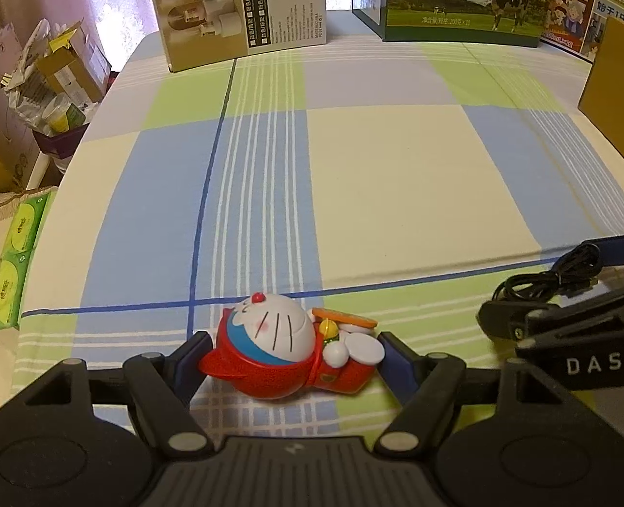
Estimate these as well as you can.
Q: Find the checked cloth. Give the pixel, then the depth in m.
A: (x=378, y=176), 0.240 metres
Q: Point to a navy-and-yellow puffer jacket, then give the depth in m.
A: not in this picture
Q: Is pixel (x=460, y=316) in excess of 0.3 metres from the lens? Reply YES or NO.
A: NO
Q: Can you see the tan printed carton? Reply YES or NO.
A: YES
